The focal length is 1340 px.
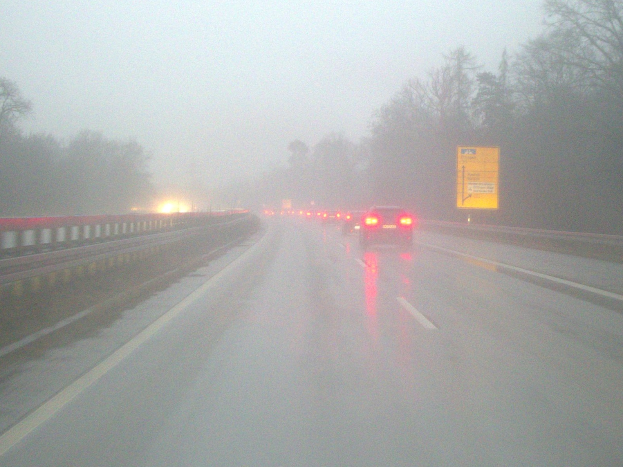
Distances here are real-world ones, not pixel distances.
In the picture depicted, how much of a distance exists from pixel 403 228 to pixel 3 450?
40.1 metres

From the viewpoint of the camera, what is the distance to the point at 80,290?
20.4 m

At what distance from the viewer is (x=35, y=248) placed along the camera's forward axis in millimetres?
19450

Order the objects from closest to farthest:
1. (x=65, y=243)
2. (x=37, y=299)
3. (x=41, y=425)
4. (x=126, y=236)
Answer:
1. (x=41, y=425)
2. (x=37, y=299)
3. (x=65, y=243)
4. (x=126, y=236)

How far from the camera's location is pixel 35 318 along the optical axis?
645 inches

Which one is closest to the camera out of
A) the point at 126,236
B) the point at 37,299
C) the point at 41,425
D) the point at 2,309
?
the point at 41,425

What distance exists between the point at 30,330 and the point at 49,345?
847 millimetres

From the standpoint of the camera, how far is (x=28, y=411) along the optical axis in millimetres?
9876

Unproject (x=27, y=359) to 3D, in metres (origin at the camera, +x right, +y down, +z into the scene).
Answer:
(-2.85, 1.25, 13.51)

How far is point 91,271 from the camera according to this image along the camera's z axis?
24.8 m

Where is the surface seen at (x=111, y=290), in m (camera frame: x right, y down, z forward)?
(-3.19, 0.90, 21.47)

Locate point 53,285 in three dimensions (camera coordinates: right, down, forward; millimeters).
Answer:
(-4039, 802, 21074)

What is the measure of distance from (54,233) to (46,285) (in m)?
0.81

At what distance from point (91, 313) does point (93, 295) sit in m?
3.10

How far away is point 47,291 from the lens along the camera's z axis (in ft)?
68.5

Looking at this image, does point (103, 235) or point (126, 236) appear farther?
point (126, 236)

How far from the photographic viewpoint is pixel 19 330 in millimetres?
14895

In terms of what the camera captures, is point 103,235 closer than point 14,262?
No

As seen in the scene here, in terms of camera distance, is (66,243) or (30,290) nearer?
(30,290)

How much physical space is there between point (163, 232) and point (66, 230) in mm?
14018

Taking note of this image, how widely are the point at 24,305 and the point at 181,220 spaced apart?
23436mm

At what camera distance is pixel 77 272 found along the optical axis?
23.6m

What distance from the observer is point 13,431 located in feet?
29.2
